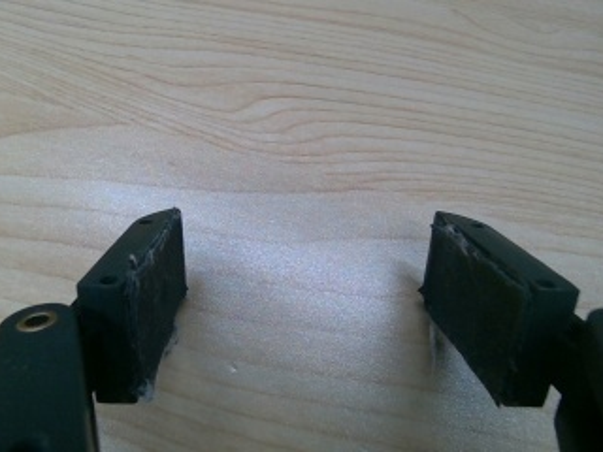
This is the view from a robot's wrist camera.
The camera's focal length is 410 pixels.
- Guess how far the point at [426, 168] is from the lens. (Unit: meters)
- 0.126 m.
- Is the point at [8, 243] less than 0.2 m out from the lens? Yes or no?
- Yes.
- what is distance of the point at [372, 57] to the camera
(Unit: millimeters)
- 149 mm.
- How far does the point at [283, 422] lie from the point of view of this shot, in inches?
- 3.5 in.
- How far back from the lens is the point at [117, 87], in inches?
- 5.3 in.
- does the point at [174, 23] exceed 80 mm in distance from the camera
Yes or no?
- Yes.
